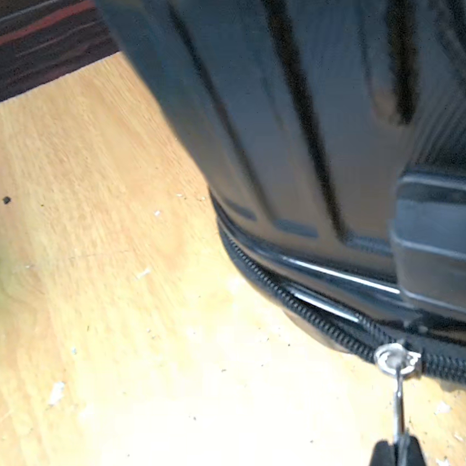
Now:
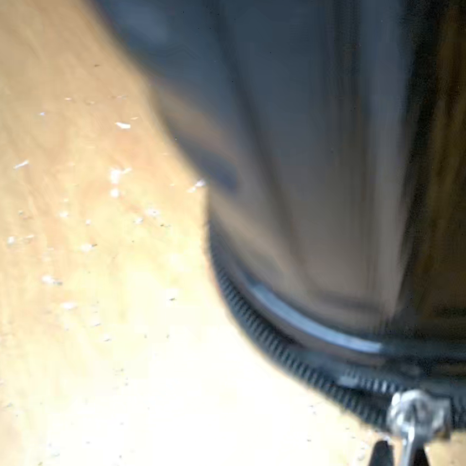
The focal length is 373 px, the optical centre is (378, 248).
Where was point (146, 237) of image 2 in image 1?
[275, 361]
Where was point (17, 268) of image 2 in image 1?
[151, 398]
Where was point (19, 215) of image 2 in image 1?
[147, 333]
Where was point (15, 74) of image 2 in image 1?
[128, 169]
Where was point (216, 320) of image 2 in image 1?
out of view
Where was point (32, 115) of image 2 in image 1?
[148, 215]
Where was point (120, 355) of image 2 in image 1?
out of view
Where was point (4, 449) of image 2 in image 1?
out of view
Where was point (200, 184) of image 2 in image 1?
hidden
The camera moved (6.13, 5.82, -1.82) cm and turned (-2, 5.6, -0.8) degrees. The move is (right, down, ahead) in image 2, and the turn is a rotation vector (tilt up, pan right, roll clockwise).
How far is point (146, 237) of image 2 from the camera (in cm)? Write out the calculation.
Same point in image 1: (275, 361)
Lens distortion: small, but non-square pixels can throw off triangulation
Depth by eye ≈ 22.6 cm
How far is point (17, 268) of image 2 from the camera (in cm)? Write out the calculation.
Same point in image 1: (151, 398)
Lens distortion: small, but non-square pixels can throw off triangulation
Depth by eye ≈ 21.4 cm
